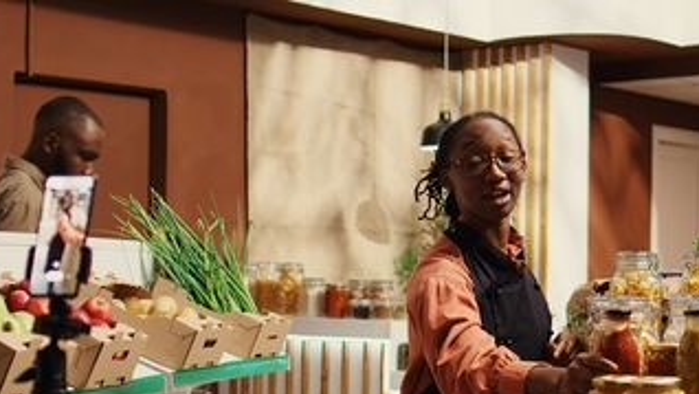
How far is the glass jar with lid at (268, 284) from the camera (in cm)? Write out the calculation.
Opposite edges: (267, 262), (266, 312)
Physical size: about 23.6 cm
Size in pixels = sqrt((267 - 266)^2 + (312 - 262)^2) = 50 px
Focal length: about 1450 px
Depth = focal length * physical size / size in pixels = 1450 * 23.6 / 50 = 684.4 cm
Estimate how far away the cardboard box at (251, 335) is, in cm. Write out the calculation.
Opposite edges: (223, 332), (288, 332)
Physical size: about 16.3 cm
Size in pixels = 288 - 223 = 65 px
Depth = focal length * physical size / size in pixels = 1450 * 16.3 / 65 = 363.6 cm
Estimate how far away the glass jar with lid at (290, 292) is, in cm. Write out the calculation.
Opposite edges: (290, 262), (290, 315)
Physical size: about 24.9 cm
Size in pixels = 315 - 262 = 53 px
Depth = focal length * physical size / size in pixels = 1450 * 24.9 / 53 = 681.2 cm
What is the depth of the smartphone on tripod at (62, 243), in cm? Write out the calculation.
Opposite edges: (68, 175), (55, 296)
Physical size: about 13.0 cm
Size in pixels = sqrt((68 - 55)^2 + (296 - 175)^2) = 122 px
Depth = focal length * physical size / size in pixels = 1450 * 13.0 / 122 = 154.5 cm
